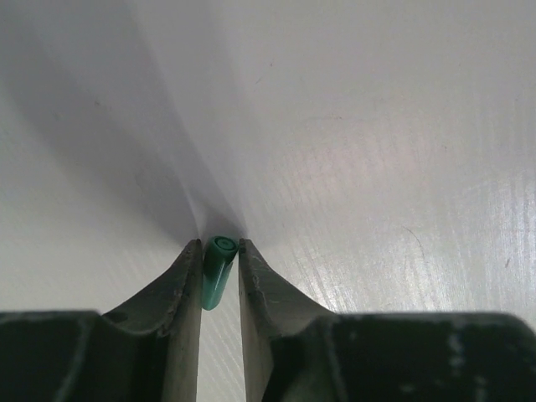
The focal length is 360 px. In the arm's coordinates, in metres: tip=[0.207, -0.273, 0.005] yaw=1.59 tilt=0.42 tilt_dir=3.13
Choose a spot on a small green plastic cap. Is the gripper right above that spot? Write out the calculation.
Small green plastic cap: pixel (221, 247)
Going straight down, the gripper lands at: (220, 244)
Gap right in the image ≈ 0.001 m
Gap up in the image ≈ 0.004 m
Image right, in the arm's axes = (cos(yaw), sin(yaw)) = (cos(1.59), sin(1.59)) = (-0.019, 1.000)
Image up, in the arm's axes = (-sin(yaw), cos(yaw)) = (-1.000, -0.019)
Move = gap right × image right + gap up × image up = 0.001 × (-0.019, 1.000) + 0.004 × (-1.000, -0.019) = (-0.004, 0.001) m
New position = tip + move = (0.207, -0.273) + (-0.004, 0.001) = (0.203, -0.272) m
Distance to move = √((-0.004)² + 0.001²) = 0.004 m
Lined up (within 0.02 m)? 0.004 < 0.02, so yes
